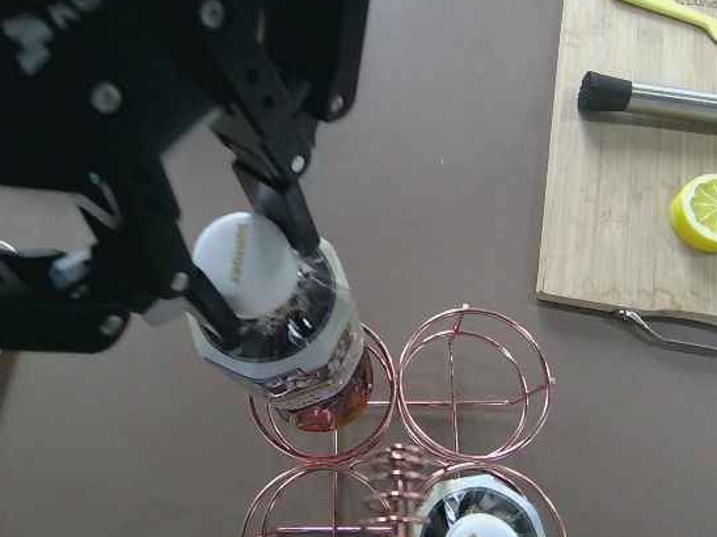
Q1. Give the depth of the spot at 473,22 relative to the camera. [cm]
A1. 58.7

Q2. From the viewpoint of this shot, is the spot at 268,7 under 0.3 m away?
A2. yes

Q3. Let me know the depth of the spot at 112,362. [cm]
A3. 47.5

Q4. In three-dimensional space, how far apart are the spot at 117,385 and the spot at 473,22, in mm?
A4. 456

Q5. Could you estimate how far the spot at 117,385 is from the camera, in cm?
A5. 46.8

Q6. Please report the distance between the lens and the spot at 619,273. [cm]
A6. 48.1

